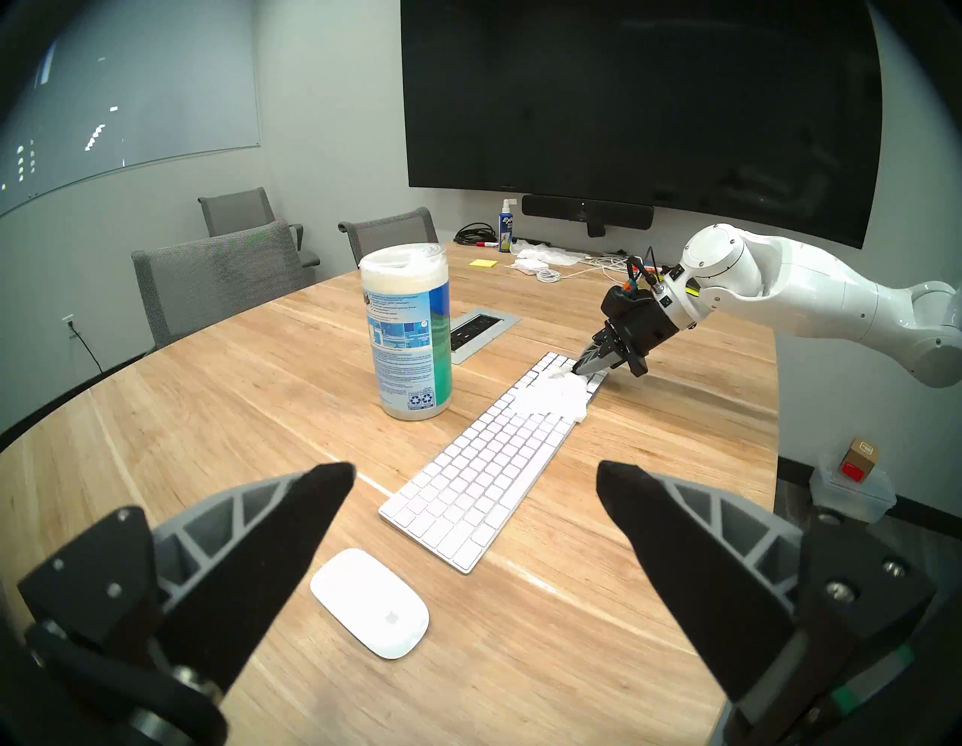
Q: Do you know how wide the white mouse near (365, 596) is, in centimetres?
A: about 5.7 cm
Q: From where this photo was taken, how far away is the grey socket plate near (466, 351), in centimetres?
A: about 67.9 cm
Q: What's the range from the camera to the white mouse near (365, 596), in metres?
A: about 0.283 m
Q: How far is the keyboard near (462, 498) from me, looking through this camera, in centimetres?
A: about 38.3 cm
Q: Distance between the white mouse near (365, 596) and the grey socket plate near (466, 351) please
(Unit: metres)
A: about 0.461 m
